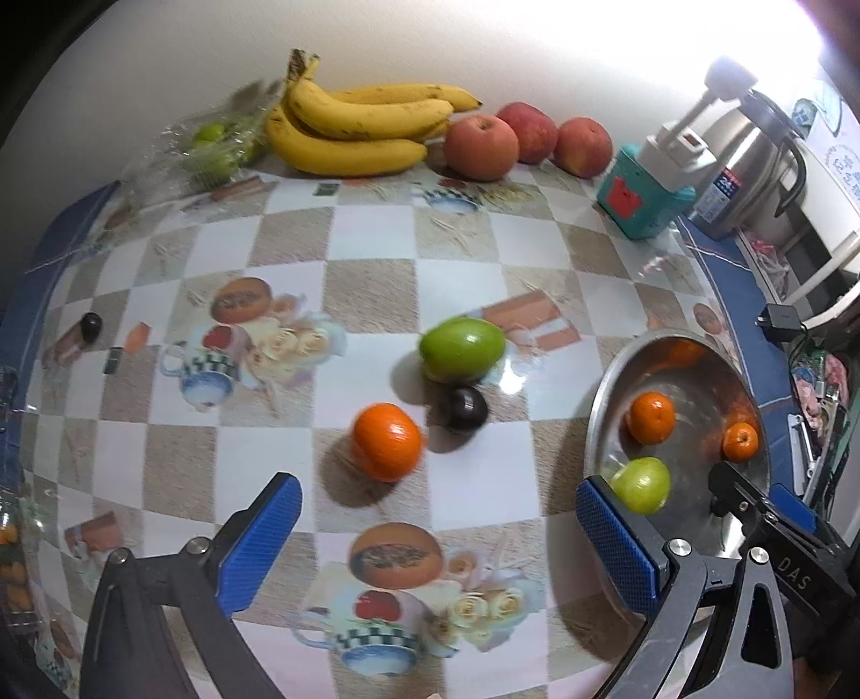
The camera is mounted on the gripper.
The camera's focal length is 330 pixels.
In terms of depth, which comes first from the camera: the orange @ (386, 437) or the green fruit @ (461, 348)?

the orange

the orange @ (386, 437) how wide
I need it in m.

0.035 meters

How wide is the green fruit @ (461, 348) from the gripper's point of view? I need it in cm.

5.1 centimeters

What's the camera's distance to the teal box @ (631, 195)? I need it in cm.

25.5 centimeters

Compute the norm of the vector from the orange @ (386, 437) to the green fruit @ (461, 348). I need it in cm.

6.4 centimeters

